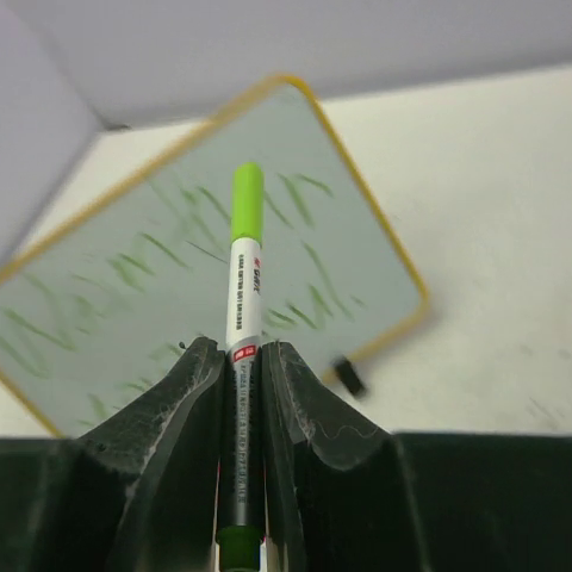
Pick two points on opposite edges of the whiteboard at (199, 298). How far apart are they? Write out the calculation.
True size ≈ 29.6 cm
Edge pixels: (34, 414), (363, 185)
Size in the image = √((363 − 34)² + (414 − 185)²) = 401 px
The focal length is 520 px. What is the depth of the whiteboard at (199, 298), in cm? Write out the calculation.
Distance = focal length × true size ÷ size in the image = 520 × 29.6 ÷ 401 = 38.4 cm
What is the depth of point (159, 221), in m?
0.355
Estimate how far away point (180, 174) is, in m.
0.347
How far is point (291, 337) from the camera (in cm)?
39.5
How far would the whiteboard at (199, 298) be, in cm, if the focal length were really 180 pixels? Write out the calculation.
Distance = focal length × true size ÷ size in the image = 180 × 29.6 ÷ 401 = 13.3 cm
